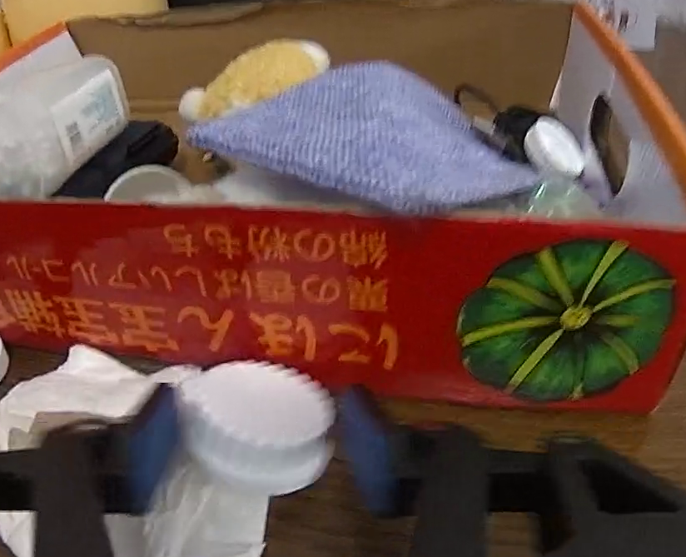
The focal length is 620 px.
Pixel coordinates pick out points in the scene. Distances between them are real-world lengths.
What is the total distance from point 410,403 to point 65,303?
4.51 inches

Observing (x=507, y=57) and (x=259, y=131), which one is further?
(x=507, y=57)

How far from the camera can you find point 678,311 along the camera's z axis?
5.75 inches

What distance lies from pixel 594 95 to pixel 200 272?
0.202m

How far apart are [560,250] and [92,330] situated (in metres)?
0.147

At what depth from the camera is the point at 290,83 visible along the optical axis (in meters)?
0.228

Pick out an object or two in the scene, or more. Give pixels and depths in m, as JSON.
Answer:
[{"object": "red box", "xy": [178, 284], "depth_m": 0.170}, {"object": "crumpled white tissue", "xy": [86, 392], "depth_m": 0.181}, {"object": "white ribbed lid", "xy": [257, 417], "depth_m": 0.153}]

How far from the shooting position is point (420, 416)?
0.183 meters

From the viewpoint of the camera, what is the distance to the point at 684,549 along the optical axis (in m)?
0.059

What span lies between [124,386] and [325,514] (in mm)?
75

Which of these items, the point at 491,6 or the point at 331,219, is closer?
the point at 331,219

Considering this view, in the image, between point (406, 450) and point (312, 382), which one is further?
point (312, 382)

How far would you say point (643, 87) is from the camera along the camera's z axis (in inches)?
7.80

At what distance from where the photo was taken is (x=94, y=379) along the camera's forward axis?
19.0 cm

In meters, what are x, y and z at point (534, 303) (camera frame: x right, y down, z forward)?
(0.049, 0.007, 0.152)

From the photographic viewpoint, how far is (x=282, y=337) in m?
0.177

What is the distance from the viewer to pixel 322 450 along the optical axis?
157 mm

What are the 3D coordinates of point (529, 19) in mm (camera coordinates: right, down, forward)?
(107, -141, 312)
